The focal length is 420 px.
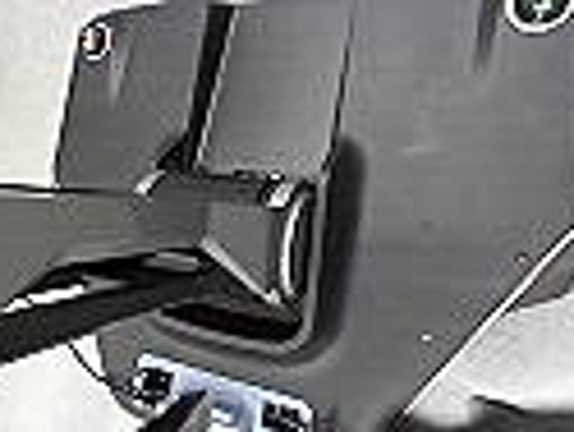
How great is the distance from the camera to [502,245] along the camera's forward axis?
36.5 centimetres

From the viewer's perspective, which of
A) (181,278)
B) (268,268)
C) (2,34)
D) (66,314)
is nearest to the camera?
(66,314)

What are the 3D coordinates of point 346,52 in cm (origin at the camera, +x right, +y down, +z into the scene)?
(6.9, -19.0, 48.2)

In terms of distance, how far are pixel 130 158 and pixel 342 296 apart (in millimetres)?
327

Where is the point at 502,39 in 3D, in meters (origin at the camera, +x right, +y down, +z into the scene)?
(0.200, -0.164, 0.385)

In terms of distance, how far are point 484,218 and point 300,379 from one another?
0.23 metres

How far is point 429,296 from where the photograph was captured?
0.38 metres

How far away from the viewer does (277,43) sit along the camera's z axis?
20.78 inches

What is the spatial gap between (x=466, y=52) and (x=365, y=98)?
10.2 cm

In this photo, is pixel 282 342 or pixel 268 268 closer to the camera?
pixel 268 268

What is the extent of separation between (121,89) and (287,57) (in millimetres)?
229

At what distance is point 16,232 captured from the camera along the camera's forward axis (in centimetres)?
15.2

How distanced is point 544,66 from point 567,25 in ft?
0.13

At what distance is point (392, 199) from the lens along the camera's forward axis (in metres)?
0.40

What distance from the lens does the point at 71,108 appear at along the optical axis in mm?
590

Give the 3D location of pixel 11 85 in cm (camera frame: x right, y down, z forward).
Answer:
(-69.7, -33.2, 104.3)

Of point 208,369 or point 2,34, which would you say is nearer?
point 208,369

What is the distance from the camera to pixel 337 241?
40.6 centimetres

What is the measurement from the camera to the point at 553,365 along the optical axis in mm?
618

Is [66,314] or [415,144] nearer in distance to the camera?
[66,314]

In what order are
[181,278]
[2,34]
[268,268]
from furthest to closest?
1. [2,34]
2. [268,268]
3. [181,278]

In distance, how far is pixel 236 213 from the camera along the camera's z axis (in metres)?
0.30
